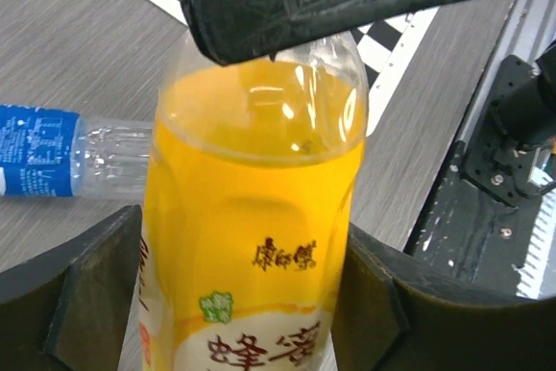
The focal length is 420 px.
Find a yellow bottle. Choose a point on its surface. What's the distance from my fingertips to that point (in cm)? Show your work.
Where the fingertips would meet: at (225, 216), depth ≈ 14.9 cm
Yellow bottle: at (260, 120), depth ≈ 7.8 cm
Forward = object depth − fingertip depth = 7.8 − 14.9 = -7.1 cm
Right of the fingertips ≈ 0.8 cm
Down from the fingertips ≈ -2.7 cm
Distance = √(forward² + right² + down²) = √((-7.1)² + 0.8² + (-2.7)²) = 7.6 cm
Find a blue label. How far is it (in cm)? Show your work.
Pixel: (17, 150)
Opposite edges: (16, 195), (23, 107)
Size in the image = √((23 − 16)² + (195 − 107)²) = 88 px
Actual size ≈ 6.2 cm
Distance = focal length × actual size / size in the image = 420 × 6.2 / 88 = 29.6 cm
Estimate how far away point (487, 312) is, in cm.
4.8
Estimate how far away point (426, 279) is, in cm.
8.2
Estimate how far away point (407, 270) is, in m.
0.088
